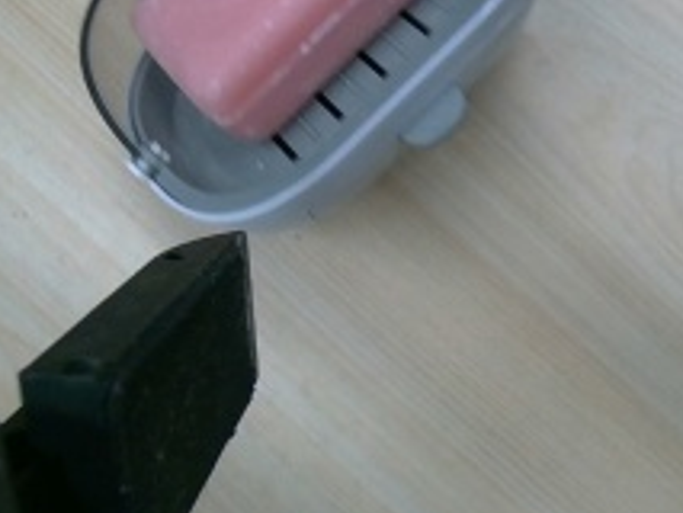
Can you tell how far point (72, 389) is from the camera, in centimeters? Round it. approximately 7 cm
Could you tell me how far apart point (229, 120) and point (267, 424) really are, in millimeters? approximately 104 mm
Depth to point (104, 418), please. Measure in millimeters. approximately 68 mm
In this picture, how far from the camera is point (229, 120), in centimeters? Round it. approximately 19 cm
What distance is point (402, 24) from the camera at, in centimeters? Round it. approximately 19 cm
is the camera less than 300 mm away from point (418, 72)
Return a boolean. true
